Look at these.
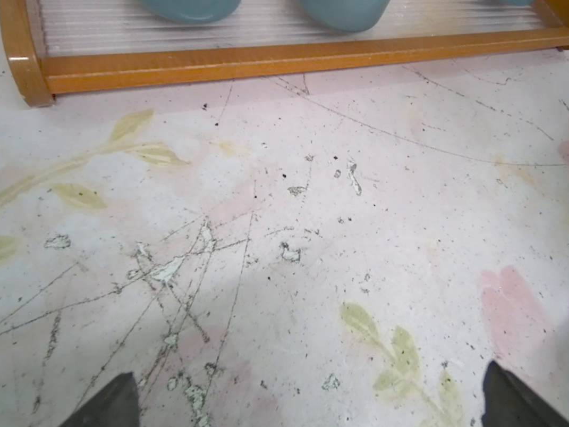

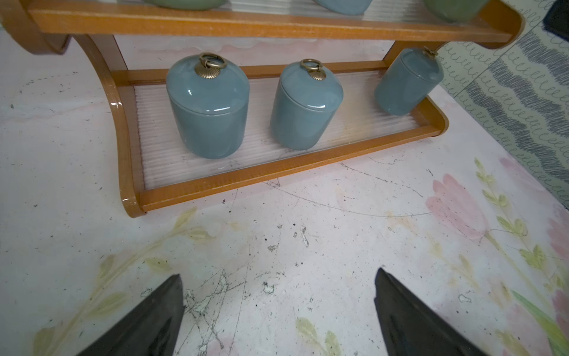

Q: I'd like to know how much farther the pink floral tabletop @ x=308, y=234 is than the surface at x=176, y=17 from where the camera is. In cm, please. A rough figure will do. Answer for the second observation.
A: Something like 13 cm.
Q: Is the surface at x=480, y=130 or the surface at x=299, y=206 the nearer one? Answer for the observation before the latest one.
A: The surface at x=299, y=206 is in front.
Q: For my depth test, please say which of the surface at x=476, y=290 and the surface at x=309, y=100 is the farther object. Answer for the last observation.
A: Looks like the surface at x=476, y=290.
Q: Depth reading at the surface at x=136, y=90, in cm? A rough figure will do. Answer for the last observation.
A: Somewhere near 26 cm.
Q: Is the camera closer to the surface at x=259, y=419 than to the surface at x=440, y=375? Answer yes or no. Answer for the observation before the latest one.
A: Yes.
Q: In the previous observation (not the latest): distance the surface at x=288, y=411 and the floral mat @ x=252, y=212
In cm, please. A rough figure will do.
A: ~10 cm
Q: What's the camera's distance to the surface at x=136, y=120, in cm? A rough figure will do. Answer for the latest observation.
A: 24 cm.
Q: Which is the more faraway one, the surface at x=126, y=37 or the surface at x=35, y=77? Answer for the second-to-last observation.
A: Probably the surface at x=126, y=37.
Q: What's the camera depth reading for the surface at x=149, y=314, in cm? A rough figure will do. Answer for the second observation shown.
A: About 7 cm from the camera.
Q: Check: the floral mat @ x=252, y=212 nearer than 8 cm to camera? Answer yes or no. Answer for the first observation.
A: No.
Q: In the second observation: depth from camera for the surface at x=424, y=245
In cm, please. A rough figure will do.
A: 27 cm, roughly.
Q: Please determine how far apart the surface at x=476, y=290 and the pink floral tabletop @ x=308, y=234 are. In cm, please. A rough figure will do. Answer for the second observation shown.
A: Roughly 24 cm in a straight line.
